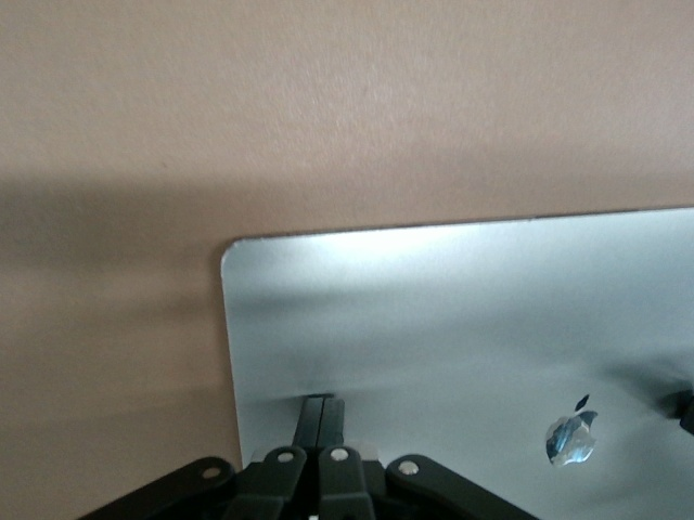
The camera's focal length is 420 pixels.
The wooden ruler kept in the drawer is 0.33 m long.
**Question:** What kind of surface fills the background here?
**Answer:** It is a plain tan or light brown surface with a slight sheen.

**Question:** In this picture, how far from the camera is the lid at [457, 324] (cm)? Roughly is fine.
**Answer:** Roughly 17 cm from the viewpoint.

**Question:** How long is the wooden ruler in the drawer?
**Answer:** The wooden ruler is 0.33 m long.

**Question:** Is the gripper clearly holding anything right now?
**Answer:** No, its black fingers are apart and don't appear to be holding anything.

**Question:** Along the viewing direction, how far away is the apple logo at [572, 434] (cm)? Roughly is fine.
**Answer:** Its depth is about 21 cm.

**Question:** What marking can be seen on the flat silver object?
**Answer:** A shiny apple with a bite missing

